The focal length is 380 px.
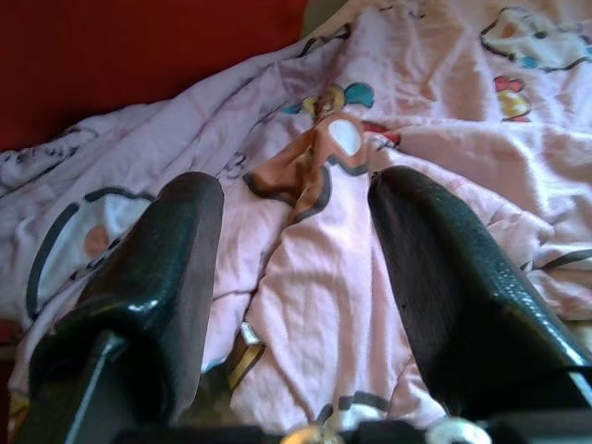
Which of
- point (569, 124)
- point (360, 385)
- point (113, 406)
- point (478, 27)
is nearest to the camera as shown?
point (113, 406)

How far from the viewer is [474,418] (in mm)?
74

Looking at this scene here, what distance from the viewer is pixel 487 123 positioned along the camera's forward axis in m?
0.41

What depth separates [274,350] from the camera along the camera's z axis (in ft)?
0.94

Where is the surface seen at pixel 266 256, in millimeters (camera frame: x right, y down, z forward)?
(-23, 33, 328)

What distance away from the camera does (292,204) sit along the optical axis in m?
0.36

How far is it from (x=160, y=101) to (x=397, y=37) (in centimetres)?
39.2

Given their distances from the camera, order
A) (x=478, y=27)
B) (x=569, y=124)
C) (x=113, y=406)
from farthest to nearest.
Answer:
(x=478, y=27) → (x=569, y=124) → (x=113, y=406)

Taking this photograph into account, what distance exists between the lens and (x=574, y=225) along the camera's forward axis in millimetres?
360

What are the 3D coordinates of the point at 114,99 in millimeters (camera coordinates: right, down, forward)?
(-218, -146, 452)

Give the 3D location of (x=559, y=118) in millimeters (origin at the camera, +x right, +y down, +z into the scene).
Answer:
(365, -137, 501)

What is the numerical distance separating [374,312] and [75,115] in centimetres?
40.1

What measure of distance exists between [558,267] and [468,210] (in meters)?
0.36

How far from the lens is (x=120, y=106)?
469 millimetres

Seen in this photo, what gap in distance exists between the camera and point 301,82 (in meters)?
0.56

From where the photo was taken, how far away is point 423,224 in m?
0.07

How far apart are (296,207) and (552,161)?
0.921ft

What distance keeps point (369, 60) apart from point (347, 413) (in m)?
0.48

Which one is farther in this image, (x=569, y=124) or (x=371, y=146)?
(x=569, y=124)

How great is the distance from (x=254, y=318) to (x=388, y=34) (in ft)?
1.72

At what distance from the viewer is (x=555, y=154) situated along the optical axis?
0.39 metres

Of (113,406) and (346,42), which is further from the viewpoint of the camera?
(346,42)

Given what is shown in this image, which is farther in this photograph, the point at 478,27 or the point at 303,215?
the point at 478,27
